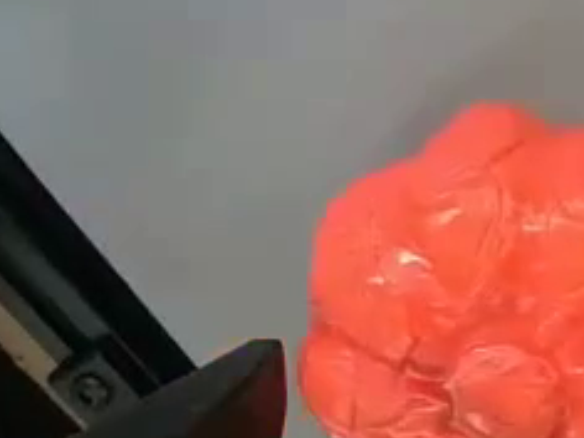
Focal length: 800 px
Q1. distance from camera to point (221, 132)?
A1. 167 millimeters

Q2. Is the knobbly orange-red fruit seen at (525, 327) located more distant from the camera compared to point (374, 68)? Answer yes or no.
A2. no

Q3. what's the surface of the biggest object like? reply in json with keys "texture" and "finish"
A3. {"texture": "lumpy, with rounded bumps and creases", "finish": "shiny"}

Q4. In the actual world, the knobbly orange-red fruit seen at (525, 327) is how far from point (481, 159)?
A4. 26 millimeters

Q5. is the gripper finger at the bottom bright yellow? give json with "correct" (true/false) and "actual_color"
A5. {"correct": false, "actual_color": "black"}

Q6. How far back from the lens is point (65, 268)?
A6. 190 millimeters

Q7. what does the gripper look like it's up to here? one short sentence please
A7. it seems to be moving in to grab, or letting go of, the bright lumpy object.

